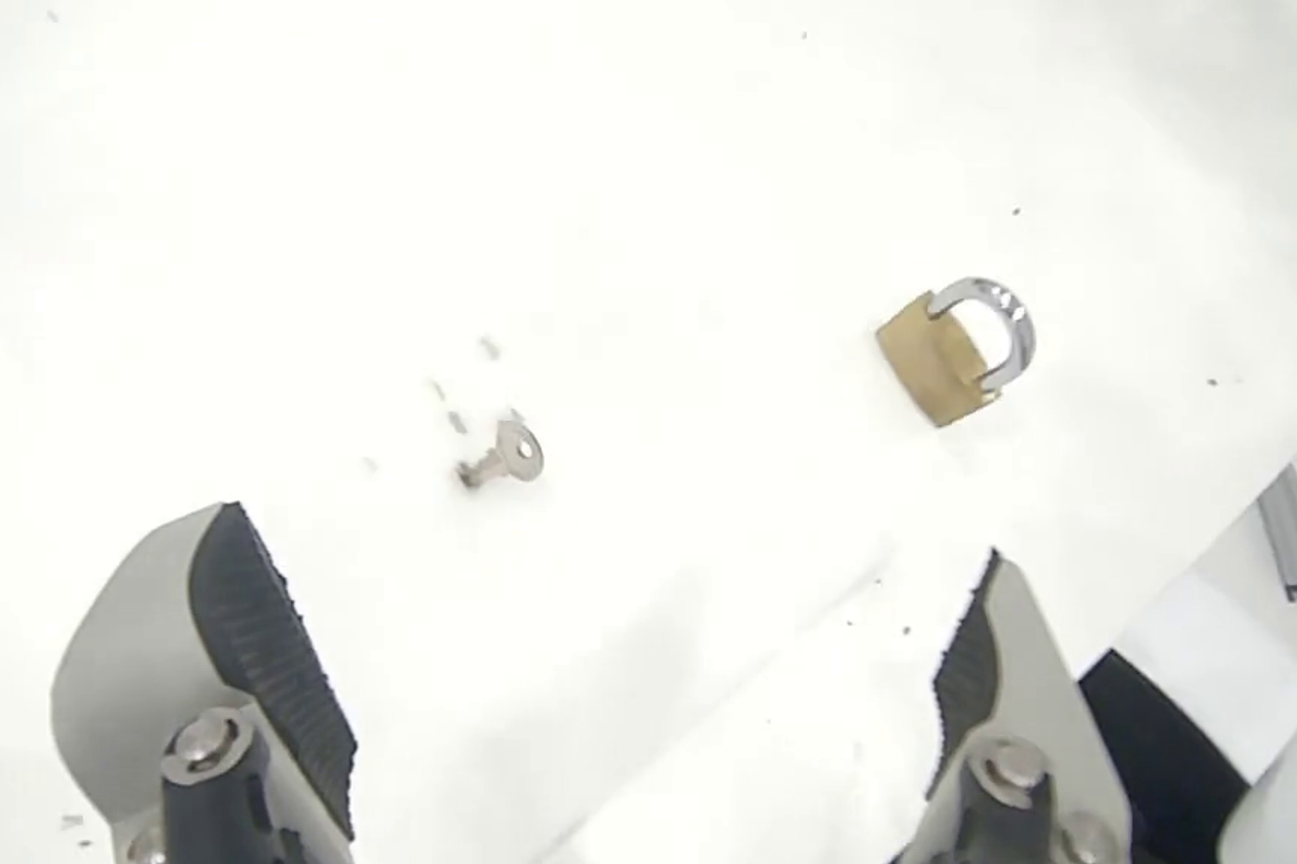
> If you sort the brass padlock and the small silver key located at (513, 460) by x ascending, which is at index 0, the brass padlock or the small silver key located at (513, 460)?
the small silver key
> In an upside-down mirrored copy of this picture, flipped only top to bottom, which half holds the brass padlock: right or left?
right
